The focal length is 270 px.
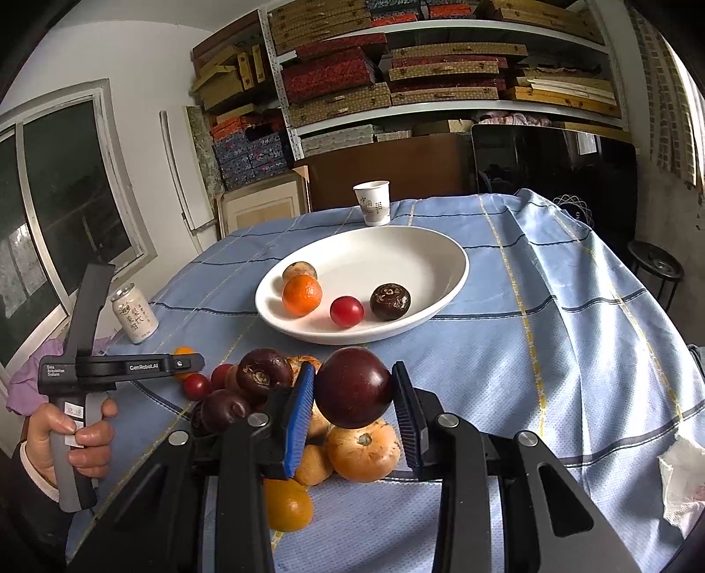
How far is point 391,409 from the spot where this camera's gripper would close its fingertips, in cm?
8.2

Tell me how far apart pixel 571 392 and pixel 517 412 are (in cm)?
4.7

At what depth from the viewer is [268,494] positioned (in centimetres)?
11.8

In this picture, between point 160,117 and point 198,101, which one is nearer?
point 160,117

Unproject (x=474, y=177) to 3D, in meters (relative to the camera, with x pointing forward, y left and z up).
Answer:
(1.128, -0.580, 0.595)

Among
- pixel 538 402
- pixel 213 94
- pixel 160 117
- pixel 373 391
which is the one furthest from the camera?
pixel 213 94

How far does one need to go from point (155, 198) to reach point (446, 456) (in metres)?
1.677

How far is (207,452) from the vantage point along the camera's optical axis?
61 millimetres

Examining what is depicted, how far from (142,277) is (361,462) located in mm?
1508

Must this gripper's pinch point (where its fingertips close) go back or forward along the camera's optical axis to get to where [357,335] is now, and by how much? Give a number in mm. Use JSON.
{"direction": "forward", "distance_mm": 89}

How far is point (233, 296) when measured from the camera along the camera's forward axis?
40.6 centimetres

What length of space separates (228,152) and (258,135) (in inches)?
9.05

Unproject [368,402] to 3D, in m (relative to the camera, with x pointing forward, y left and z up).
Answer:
(0.106, -0.006, -0.042)

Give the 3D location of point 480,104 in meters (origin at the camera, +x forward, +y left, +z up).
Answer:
(0.942, -0.602, 0.941)

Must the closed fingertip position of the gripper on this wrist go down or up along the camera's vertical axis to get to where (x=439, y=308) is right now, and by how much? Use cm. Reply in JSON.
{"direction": "up", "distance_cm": 3.0}

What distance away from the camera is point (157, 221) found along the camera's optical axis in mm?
1169

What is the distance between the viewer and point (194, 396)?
226 millimetres

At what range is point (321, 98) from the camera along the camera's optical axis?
1.089 m

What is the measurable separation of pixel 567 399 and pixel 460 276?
161mm

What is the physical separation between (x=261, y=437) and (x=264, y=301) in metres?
0.258

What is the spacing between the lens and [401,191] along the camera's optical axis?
4.173ft

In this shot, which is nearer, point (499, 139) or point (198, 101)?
point (499, 139)

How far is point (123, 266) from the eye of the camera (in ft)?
3.430

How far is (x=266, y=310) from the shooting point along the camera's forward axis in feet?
0.966

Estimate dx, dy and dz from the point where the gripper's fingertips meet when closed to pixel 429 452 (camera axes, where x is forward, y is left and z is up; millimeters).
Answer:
(-63, -20, -6)

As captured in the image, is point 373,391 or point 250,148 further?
point 250,148

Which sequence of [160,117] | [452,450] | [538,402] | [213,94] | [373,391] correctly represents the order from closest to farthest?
[452,450] < [373,391] < [538,402] < [160,117] < [213,94]
